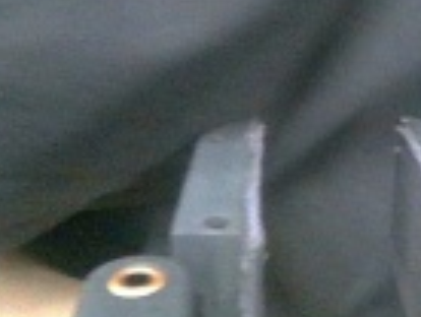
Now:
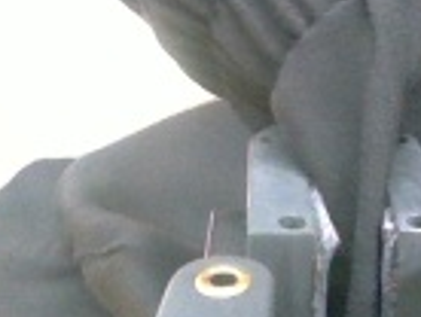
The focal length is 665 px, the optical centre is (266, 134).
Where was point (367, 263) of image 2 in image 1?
moved
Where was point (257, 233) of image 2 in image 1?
on the gripper
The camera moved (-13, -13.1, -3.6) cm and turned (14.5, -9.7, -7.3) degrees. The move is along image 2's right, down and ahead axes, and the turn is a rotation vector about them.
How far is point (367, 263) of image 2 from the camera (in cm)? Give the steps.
In image 1: it moved, so can't triangulate
Estimated depth ~ 8.7 cm
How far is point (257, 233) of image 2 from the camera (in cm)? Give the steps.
In image 1: it moves with the camera, so can't triangulate
Estimated depth ~ 8.2 cm
